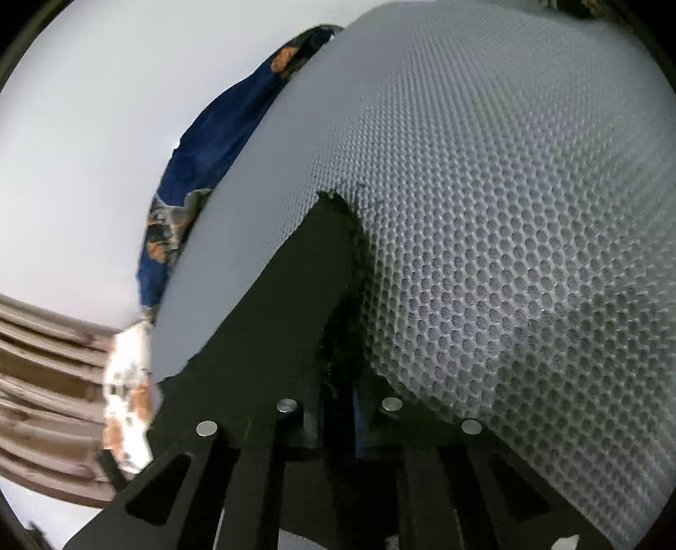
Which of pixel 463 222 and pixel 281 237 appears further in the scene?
pixel 281 237

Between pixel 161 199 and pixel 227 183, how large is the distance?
0.212 meters

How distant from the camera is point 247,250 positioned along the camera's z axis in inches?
9.90

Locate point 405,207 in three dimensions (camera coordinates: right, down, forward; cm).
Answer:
(3.5, -4.0, 12.4)

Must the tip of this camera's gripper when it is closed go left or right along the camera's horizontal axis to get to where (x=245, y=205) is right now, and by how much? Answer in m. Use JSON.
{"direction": "left", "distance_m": 0.110}

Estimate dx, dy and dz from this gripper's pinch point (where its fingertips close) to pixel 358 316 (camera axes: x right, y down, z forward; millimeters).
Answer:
(10, -22, 1)

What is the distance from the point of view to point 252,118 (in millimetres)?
364

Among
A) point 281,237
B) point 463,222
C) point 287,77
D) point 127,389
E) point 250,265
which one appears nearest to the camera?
point 463,222

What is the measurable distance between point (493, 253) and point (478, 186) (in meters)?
0.033

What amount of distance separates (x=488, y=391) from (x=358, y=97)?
229 mm

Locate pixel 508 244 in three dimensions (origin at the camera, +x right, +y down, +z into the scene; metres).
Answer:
(0.067, -0.017, 0.085)

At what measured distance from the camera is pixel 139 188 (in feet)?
1.600

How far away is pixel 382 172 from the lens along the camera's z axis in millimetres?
142

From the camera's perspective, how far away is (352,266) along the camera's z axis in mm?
132

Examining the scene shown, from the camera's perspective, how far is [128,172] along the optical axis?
1.446ft

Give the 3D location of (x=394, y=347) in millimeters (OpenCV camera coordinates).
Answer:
(26, 27, 112)

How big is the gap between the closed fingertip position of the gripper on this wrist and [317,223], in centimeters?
8.2

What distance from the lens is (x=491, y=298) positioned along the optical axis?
0.087m

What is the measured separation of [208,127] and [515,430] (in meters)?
0.553

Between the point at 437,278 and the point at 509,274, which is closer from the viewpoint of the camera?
the point at 509,274

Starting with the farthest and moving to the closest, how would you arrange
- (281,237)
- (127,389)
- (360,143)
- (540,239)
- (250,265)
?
(127,389), (250,265), (281,237), (360,143), (540,239)

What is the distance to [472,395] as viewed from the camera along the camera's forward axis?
0.271ft

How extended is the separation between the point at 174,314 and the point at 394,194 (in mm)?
530

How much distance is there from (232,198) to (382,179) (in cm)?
28.1

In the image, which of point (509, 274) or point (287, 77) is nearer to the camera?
point (509, 274)

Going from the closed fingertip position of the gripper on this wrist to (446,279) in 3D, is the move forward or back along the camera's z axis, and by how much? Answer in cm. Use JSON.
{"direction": "back", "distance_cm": 2.6}

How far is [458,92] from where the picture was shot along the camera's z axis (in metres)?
0.110
